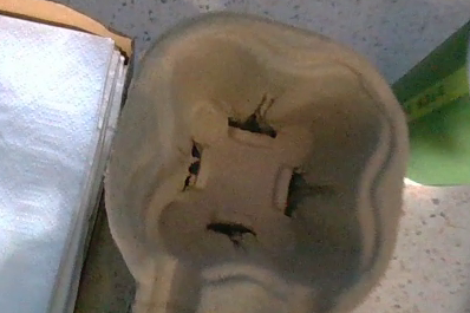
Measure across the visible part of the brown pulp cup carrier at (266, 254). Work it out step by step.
Real size ~ 9.8 cm
Edge pixels: (110, 231), (383, 272)
Size in the image = sqrt((383 - 110)**2 + (272 - 231)**2) = 276 px
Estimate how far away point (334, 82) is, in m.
0.176
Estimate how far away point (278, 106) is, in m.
0.191
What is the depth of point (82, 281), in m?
0.212
